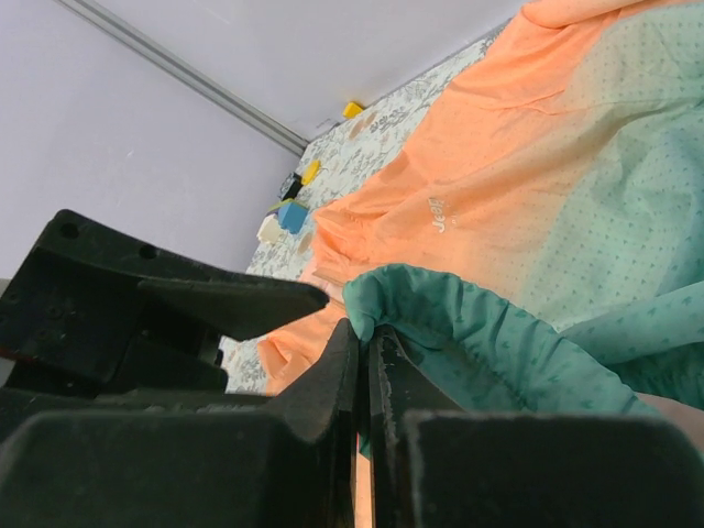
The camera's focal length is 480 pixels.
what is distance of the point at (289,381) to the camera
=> 45.9 cm
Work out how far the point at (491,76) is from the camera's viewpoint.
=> 43.0 cm
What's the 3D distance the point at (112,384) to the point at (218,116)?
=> 87.3 cm
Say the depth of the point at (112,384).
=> 19.8 cm
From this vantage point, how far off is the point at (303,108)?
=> 91.1 cm
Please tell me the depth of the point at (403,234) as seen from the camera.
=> 43.9 cm
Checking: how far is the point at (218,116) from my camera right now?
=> 97.9 cm
